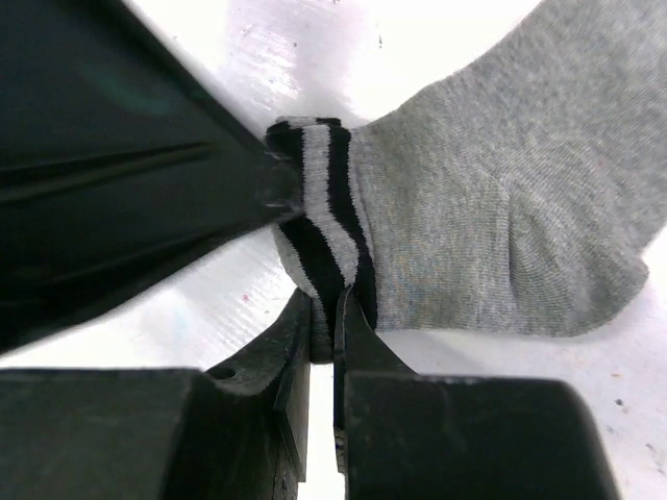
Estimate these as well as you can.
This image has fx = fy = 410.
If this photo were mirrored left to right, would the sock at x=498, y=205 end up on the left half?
Yes.
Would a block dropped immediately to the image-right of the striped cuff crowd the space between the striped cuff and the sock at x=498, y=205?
Yes.
